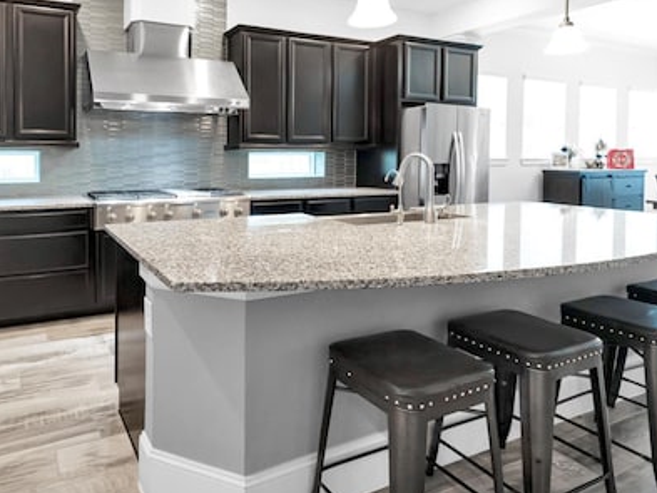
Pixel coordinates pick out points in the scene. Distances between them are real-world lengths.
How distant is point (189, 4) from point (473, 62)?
9.67 ft

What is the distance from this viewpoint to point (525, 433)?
172 centimetres

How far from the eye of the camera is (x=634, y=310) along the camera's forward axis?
7.08 ft

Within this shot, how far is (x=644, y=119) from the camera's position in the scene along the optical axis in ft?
29.7

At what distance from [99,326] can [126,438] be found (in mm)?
1670

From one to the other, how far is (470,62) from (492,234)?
13.0 feet

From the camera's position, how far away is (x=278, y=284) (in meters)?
1.37

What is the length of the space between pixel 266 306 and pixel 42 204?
2.67 metres

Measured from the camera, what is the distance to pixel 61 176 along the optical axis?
4.26 meters

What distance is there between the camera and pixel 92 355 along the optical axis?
10.7 ft

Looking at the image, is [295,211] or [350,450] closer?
[350,450]

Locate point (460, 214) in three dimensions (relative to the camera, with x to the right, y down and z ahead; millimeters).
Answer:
(697, -175, 3066)

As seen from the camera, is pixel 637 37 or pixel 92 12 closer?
pixel 92 12

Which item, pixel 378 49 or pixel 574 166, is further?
pixel 574 166

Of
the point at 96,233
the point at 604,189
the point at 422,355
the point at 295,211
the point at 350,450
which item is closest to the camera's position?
the point at 422,355

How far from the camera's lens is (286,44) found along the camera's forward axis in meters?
4.85

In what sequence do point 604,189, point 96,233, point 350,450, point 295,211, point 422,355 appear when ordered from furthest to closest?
1. point 604,189
2. point 295,211
3. point 96,233
4. point 350,450
5. point 422,355

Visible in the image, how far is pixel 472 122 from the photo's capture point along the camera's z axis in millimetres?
5460

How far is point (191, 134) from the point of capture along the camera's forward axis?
4.77 metres

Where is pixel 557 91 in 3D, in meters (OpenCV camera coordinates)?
(3.04, -2.10, 7.71)

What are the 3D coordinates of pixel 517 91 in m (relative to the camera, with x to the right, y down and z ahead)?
(2.35, -1.97, 7.19)

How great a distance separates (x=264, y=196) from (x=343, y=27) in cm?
214

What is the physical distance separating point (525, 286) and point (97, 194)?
3.14 m
